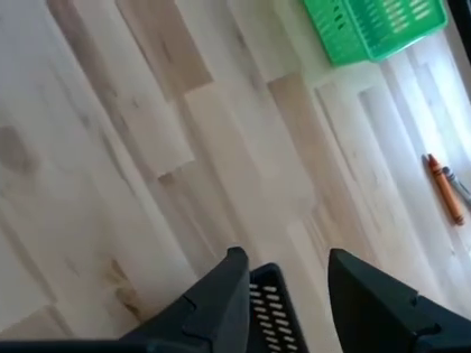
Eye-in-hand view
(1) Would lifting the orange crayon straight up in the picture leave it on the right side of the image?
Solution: yes
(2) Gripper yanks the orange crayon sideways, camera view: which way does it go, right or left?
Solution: left
